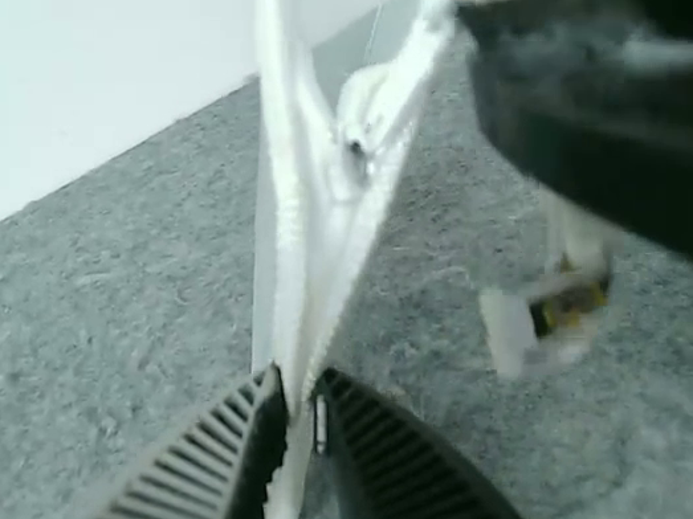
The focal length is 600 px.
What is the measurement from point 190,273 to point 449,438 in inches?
6.51

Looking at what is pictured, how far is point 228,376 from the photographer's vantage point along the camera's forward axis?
0.913 ft

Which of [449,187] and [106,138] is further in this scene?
[106,138]

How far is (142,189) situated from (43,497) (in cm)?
18.5

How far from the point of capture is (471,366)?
249 mm

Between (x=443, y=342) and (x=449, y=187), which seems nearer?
(x=443, y=342)

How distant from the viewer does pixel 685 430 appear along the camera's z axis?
21.5 cm

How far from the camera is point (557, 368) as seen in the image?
0.787 feet

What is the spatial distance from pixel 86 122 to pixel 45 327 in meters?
0.168

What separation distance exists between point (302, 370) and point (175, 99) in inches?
14.32

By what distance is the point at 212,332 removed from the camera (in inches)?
11.63

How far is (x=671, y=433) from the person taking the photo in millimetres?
216

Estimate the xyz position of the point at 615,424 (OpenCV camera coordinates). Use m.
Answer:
(0.101, 0.062, 0.223)

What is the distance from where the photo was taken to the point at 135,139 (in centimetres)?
44.5

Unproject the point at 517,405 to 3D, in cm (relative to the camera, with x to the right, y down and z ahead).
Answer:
(6.8, 5.8, 23.5)

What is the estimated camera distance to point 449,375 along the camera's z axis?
25.0 centimetres
